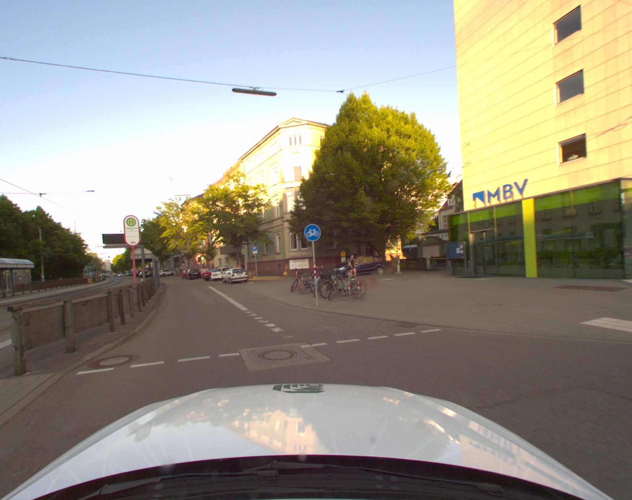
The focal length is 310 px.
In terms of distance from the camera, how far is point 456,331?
6.90 metres

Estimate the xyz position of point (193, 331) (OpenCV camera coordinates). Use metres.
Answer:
(-3.11, 2.03, 7.50)

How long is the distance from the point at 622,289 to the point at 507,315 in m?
5.87

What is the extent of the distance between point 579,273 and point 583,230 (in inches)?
125

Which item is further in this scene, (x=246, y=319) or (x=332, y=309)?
(x=332, y=309)

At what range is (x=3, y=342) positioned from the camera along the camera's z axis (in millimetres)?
6663

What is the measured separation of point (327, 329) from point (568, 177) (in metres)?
18.5

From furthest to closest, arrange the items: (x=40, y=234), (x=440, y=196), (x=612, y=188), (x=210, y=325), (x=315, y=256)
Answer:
(x=40, y=234), (x=315, y=256), (x=440, y=196), (x=612, y=188), (x=210, y=325)

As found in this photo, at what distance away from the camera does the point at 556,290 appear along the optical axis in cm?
1129

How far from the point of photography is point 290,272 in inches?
1255

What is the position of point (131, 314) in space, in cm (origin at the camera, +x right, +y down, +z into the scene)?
(-580, 198, 921)

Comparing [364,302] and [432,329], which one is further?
[364,302]

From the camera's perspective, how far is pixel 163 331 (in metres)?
7.75

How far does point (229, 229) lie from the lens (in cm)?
3112

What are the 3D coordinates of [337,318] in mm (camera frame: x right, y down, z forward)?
(575, 1955, 8948)

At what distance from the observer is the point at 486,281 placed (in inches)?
600

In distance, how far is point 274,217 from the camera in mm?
36169

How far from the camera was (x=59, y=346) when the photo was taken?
6043mm

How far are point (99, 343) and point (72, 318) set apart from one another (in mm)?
812

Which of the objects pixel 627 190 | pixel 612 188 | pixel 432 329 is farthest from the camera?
pixel 627 190

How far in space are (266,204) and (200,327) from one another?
84.9 ft

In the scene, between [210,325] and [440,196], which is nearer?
[210,325]

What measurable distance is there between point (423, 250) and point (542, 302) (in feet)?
111
